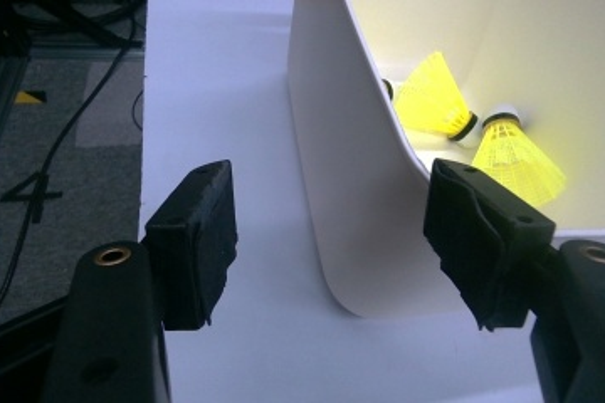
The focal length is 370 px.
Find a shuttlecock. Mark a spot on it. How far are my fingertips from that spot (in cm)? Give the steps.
Where the fingertips would meet: pixel (322, 185), depth ≈ 10.8 cm
Shuttlecock: pixel (510, 157), depth ≈ 23.8 cm
Ahead = object depth − fingertip depth = 23.8 − 10.8 = 13.0 cm
Right of the fingertips ≈ 12.9 cm
Down from the fingertips ≈ -2.5 cm
Straight-line distance = √(ahead² + right² + down²) = √(13.0² + 12.9² + (-2.5)²) = 18.5 cm
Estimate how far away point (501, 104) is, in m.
0.29
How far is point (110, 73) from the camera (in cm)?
116.1
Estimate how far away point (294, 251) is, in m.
0.25
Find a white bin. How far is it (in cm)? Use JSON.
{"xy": [558, 57], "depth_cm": 25.2}
